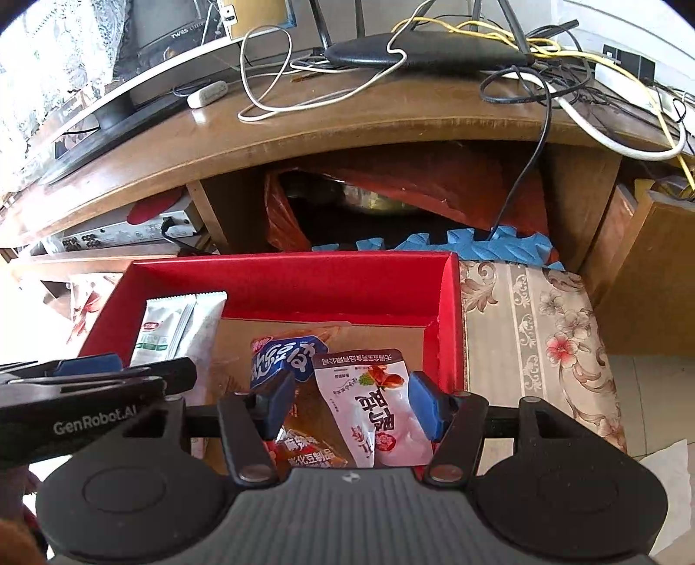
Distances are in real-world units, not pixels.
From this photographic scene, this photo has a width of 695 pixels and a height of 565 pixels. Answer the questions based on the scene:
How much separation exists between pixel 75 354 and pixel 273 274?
11.39 inches

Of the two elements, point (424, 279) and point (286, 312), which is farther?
point (286, 312)

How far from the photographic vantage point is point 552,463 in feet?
0.17

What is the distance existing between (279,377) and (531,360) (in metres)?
0.18

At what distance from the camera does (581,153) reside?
0.862ft

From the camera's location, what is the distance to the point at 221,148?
21.7 cm

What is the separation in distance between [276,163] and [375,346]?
21.2 cm

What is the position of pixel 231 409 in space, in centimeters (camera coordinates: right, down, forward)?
(-3.4, 3.0, 8.4)

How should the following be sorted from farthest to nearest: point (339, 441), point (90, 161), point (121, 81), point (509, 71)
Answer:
point (90, 161) → point (121, 81) → point (509, 71) → point (339, 441)

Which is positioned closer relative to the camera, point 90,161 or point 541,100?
point 541,100

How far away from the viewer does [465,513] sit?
0.146 ft

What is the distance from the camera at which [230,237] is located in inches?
12.55

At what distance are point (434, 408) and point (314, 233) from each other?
28.0 centimetres

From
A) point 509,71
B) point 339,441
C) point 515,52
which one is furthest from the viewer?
point 515,52

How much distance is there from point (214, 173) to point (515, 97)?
0.25 m

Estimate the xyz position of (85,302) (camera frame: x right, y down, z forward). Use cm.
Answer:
(-36.2, 0.0, 33.3)

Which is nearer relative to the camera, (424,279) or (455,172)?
(424,279)

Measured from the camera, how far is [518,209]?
34.3 cm

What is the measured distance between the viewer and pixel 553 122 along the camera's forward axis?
0.18 metres

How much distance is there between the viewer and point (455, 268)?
7.21 inches

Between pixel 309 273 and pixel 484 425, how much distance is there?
166 millimetres

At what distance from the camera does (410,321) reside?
0.786 feet

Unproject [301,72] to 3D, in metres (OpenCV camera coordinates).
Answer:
(-0.064, -0.299, 0.342)
